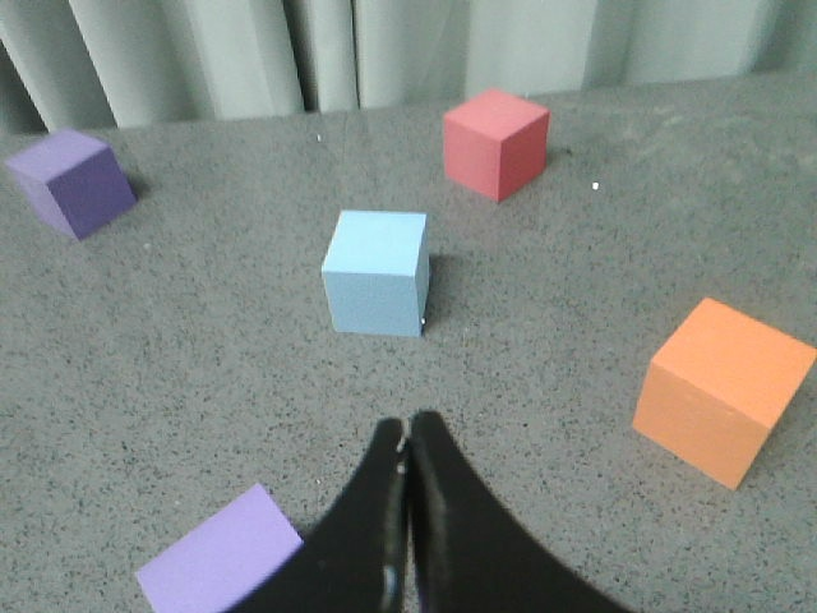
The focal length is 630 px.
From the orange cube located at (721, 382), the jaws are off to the left as seen in the photo.
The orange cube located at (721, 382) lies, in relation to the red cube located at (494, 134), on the right side of it in the image.
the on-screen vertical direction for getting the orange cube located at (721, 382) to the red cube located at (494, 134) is up
